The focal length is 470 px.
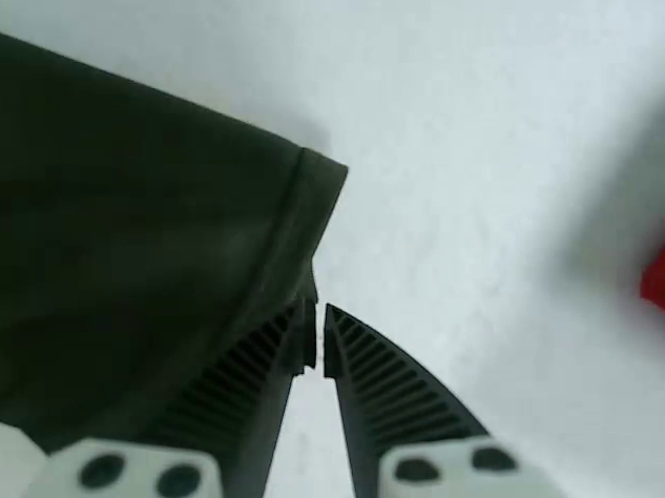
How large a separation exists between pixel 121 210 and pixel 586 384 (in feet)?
0.685

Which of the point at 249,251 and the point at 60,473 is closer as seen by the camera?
the point at 60,473

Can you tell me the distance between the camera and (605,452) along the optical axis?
0.218 meters

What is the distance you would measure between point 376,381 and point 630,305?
0.153 metres

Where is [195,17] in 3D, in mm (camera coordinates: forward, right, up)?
(174, -50, 84)

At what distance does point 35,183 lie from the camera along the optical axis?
181mm

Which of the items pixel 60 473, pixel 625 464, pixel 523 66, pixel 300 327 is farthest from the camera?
pixel 625 464

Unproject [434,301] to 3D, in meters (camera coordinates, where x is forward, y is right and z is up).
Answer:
(0.201, 0.043, -0.022)

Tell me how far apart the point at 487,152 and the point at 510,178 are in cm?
1.4

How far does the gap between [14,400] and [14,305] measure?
1.64 inches

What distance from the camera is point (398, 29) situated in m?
0.173

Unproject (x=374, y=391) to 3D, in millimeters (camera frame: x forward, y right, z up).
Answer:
(96, 9, -29)

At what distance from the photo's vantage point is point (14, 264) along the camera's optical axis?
185mm

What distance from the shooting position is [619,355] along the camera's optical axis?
0.205m

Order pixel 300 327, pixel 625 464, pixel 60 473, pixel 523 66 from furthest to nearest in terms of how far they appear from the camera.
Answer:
pixel 625 464, pixel 523 66, pixel 300 327, pixel 60 473

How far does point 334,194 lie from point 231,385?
0.103 m

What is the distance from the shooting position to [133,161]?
0.590 feet

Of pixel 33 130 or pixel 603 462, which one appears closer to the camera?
pixel 33 130

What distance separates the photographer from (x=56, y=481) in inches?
2.75

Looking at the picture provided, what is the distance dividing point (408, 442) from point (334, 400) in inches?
5.41

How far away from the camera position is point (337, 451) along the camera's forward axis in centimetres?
22.3

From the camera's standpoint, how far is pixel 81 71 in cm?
17.5

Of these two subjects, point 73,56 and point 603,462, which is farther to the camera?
point 603,462
